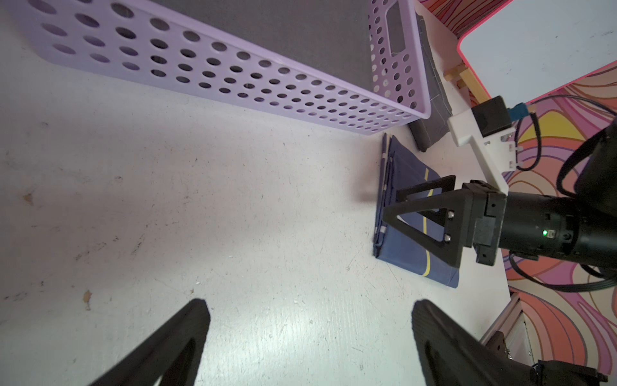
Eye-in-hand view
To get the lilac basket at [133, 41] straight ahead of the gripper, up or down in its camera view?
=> up
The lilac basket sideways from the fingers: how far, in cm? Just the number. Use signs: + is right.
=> -9.8
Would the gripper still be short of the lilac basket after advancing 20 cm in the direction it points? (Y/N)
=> N
